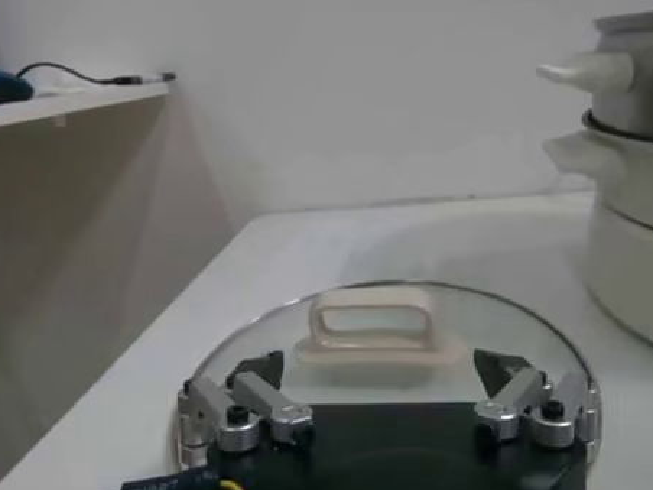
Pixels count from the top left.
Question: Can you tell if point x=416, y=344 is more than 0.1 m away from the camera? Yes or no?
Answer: Yes.

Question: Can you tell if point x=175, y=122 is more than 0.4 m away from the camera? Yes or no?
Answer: Yes.

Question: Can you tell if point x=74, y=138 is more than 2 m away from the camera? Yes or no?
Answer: No.

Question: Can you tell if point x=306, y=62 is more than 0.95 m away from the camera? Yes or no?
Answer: No.

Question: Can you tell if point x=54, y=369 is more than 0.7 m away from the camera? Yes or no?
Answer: Yes.

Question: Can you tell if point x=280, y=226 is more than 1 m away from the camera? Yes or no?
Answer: No.

